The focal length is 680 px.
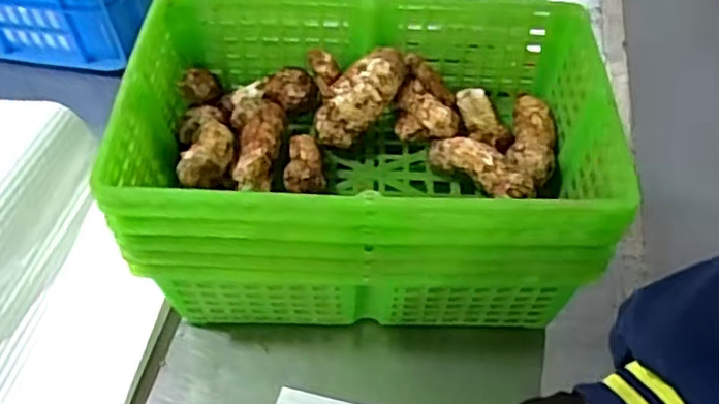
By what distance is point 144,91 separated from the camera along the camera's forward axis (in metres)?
0.480

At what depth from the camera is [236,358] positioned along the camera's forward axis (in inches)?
21.66

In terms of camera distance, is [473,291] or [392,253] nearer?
[392,253]

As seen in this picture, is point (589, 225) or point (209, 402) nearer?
point (589, 225)

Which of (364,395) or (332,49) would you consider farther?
(332,49)

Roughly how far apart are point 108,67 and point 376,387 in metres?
0.457

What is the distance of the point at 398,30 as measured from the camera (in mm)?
570

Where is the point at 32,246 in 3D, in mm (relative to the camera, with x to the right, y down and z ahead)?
(-269, 37, 571)

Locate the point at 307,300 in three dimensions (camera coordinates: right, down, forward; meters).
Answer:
(-0.039, 0.075, 0.516)

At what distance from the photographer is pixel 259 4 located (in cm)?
54.5

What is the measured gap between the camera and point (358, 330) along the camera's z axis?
1.852 ft

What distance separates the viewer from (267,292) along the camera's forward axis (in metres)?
0.507

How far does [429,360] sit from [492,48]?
0.879ft

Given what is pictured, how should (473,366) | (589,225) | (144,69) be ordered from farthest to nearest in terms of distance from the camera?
(473,366) > (144,69) > (589,225)

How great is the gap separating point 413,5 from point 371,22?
0.038 m

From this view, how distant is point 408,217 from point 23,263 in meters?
0.334

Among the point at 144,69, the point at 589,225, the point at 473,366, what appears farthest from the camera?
the point at 473,366

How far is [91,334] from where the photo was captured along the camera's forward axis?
0.548m

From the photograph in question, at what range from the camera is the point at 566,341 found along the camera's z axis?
58.2 centimetres

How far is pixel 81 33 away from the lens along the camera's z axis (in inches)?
28.61

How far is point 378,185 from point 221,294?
148mm

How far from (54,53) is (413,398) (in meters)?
0.537

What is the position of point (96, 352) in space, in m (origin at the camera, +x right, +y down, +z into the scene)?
(-0.206, 0.119, 0.540)
